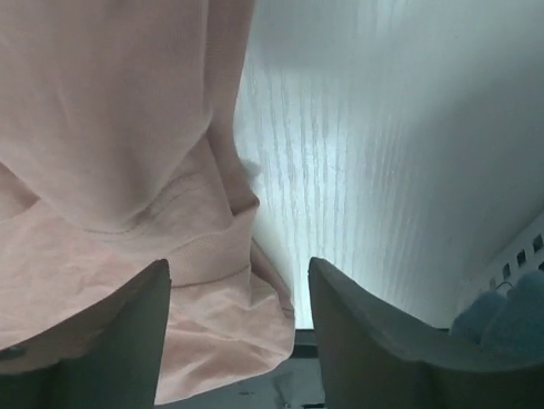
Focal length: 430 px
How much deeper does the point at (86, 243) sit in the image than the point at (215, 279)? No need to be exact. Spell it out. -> one inch
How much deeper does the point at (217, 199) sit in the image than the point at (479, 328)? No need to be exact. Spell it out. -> two inches
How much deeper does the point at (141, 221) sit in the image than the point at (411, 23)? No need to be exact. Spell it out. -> one inch
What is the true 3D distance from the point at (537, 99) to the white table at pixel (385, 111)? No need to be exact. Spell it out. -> two inches
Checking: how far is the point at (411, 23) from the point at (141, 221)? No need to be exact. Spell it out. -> five inches
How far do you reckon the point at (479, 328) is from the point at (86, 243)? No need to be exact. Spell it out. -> seven inches
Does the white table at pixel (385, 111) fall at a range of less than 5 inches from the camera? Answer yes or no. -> no
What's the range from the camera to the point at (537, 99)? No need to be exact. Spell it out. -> six inches
